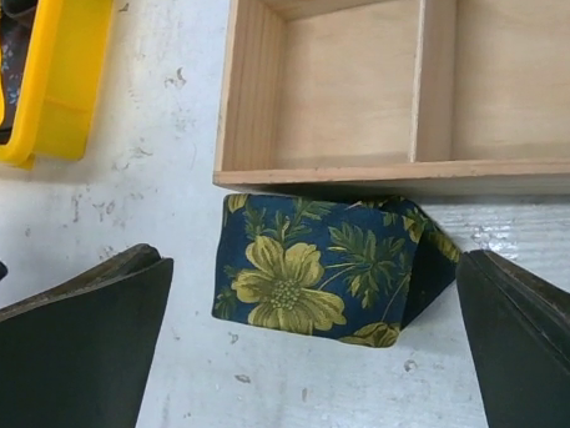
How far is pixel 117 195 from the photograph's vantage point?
40.3 centimetres

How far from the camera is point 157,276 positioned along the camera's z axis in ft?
0.476

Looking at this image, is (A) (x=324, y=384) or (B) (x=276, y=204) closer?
(B) (x=276, y=204)

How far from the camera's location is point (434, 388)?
0.844ft

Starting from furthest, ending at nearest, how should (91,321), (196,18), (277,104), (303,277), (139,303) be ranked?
(196,18)
(277,104)
(303,277)
(139,303)
(91,321)

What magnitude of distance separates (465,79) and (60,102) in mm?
286

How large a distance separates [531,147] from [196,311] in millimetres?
219

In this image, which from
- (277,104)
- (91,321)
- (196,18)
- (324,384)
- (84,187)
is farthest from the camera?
(84,187)

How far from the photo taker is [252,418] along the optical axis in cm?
31.3

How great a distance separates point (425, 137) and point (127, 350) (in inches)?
6.39

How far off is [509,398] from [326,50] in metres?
0.245

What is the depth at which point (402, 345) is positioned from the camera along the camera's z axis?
269mm

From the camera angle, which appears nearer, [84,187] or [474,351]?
[474,351]

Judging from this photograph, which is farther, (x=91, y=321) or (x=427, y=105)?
(x=427, y=105)

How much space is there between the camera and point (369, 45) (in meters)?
0.299

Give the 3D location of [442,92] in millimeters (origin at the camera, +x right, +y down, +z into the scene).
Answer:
(75, -58, 253)

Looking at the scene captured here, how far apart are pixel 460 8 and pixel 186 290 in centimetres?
23.4

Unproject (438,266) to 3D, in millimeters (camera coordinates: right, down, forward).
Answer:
(73, 25, 256)

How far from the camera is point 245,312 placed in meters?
0.234

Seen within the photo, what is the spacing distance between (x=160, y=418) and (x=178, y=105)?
0.207m

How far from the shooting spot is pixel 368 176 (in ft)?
0.776

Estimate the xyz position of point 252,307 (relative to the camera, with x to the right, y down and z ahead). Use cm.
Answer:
(-1.3, 3.9, 23.2)

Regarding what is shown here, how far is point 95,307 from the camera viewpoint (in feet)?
0.348
